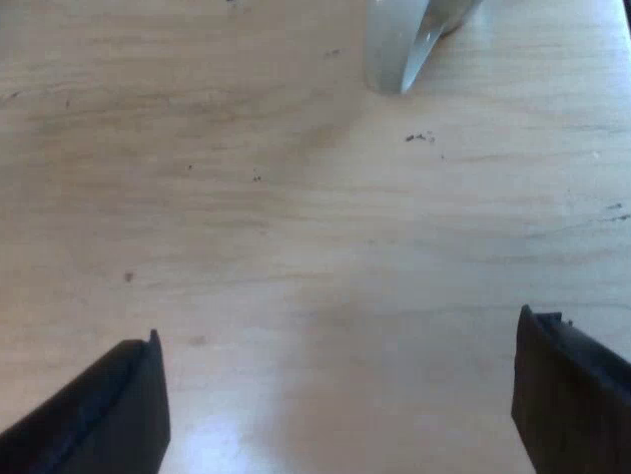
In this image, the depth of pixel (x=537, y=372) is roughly 101 millimetres.
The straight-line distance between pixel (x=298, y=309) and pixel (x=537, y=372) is 148 millimetres.
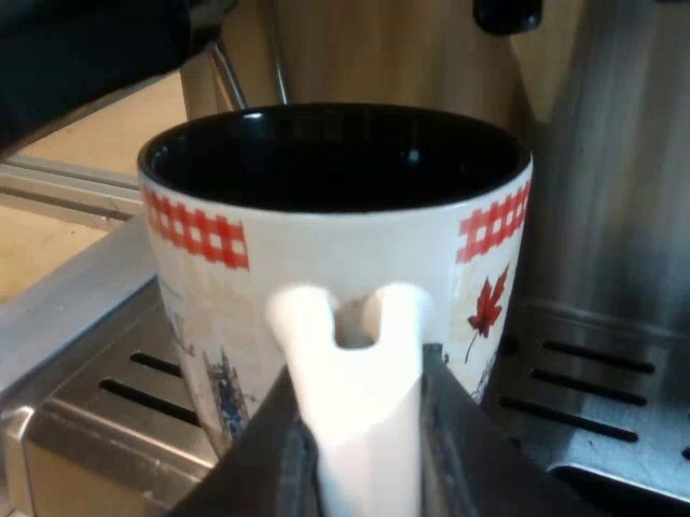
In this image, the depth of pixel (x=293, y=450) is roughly 82 millimetres.
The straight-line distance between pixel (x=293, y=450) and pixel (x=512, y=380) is 166 millimetres.
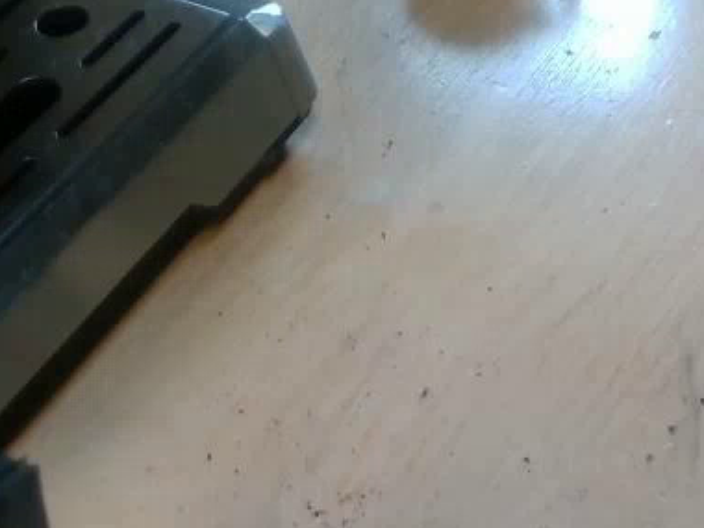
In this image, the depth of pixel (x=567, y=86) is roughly 445 millimetres.
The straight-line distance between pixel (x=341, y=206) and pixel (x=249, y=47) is 65 millimetres.
